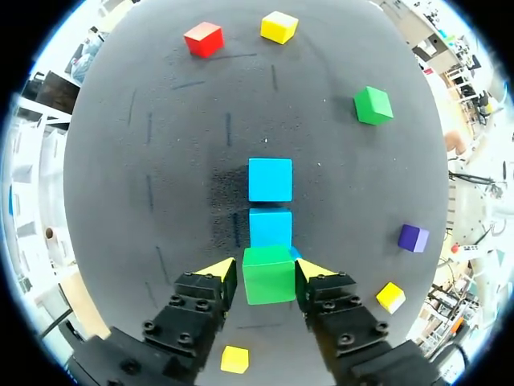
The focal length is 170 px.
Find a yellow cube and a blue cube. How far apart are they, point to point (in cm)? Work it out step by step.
Yellow cube: pixel (391, 297), depth ≈ 14.5 cm
Blue cube: pixel (270, 174), depth ≈ 11.6 cm
Gap across the image ≈ 22.0 cm
Depth gap = 14.5 − 11.6 = 2.9 cm
Total distance = √(gap across the image² + depth gap²) = √(22.0² + 2.9²) = 22.2 cm
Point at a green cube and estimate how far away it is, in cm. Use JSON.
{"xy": [268, 265], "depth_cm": 8.8}
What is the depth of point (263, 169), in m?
0.115
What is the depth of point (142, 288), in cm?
14.1
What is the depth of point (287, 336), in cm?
16.0
